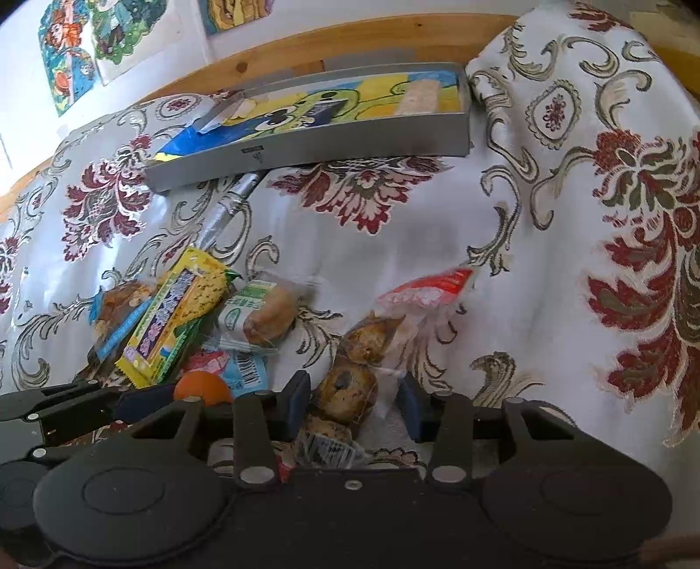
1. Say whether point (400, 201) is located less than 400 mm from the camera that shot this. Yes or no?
yes
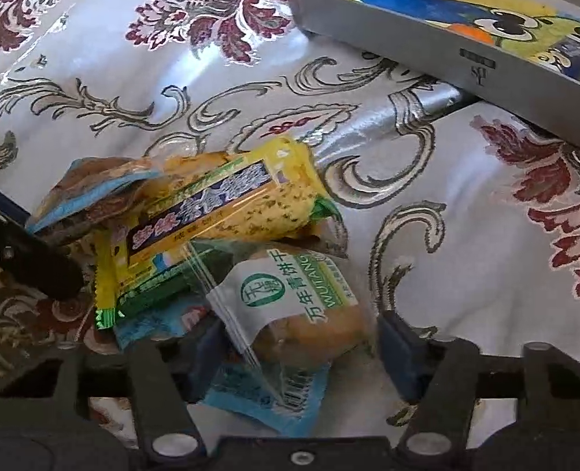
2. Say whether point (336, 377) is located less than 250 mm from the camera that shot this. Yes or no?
yes
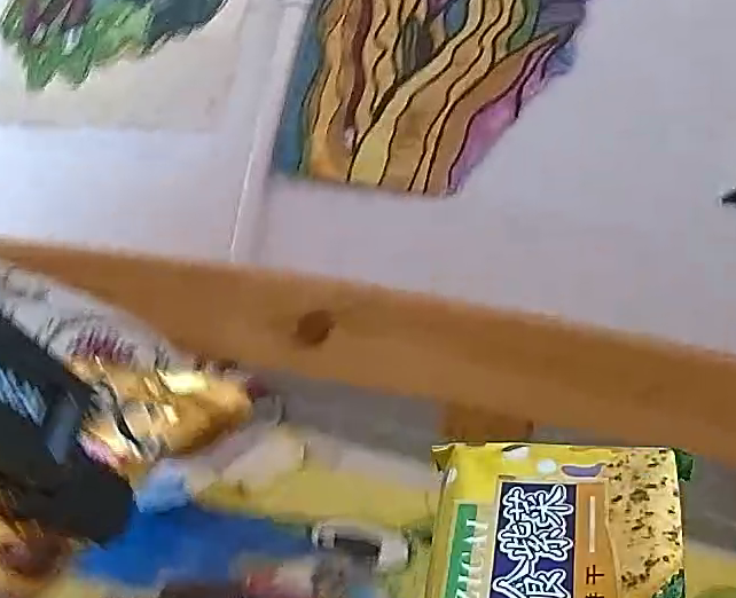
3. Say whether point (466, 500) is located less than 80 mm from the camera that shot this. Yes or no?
no
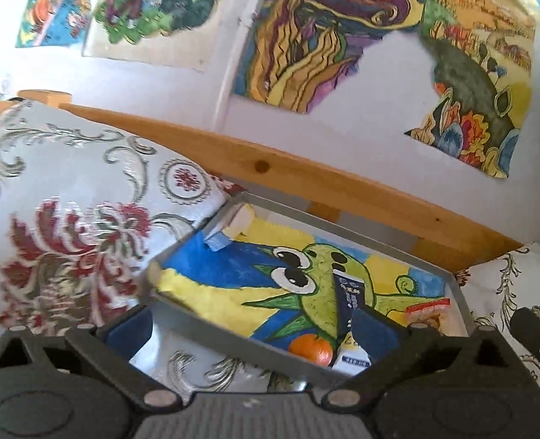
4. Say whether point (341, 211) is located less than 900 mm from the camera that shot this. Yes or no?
yes
